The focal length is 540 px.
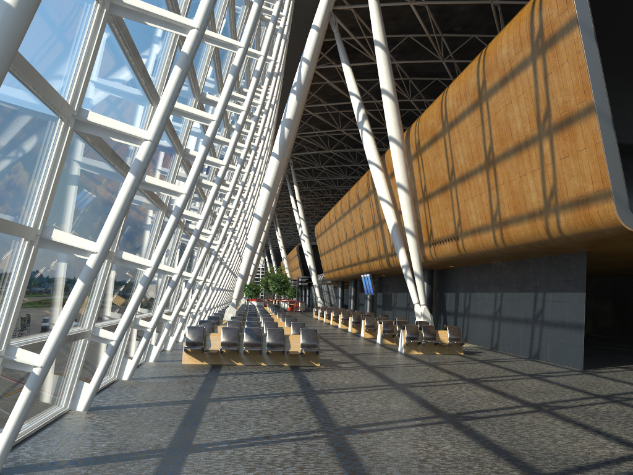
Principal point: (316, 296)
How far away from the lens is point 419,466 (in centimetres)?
553

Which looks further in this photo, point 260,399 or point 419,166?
point 419,166

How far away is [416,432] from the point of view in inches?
273

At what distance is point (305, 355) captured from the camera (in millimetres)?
13147

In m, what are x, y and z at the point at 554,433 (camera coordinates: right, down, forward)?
(3.09, 1.78, 7.09)

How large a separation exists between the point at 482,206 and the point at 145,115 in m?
10.6

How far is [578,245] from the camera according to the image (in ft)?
41.3

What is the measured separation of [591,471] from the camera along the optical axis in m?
5.52

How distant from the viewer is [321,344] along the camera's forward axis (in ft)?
62.3

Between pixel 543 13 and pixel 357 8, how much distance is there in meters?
20.8

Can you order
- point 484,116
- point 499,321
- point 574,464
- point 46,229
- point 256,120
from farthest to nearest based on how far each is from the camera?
point 499,321 → point 484,116 → point 256,120 → point 574,464 → point 46,229

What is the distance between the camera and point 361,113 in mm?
23700

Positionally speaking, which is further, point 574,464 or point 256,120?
point 256,120

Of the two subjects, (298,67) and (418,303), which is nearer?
(298,67)

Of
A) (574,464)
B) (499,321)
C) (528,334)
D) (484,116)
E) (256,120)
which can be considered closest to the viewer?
(574,464)

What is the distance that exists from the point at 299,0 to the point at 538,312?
16295 mm

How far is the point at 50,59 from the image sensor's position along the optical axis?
4.33m

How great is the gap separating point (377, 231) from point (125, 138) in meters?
23.1

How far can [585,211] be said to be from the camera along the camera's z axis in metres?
10.9

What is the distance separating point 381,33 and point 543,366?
12502 millimetres

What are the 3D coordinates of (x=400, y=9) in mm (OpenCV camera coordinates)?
(4589, -15608, 29641)

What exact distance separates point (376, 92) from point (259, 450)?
40.6m

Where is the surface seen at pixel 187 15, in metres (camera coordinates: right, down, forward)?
(-1.91, -4.16, 8.06)
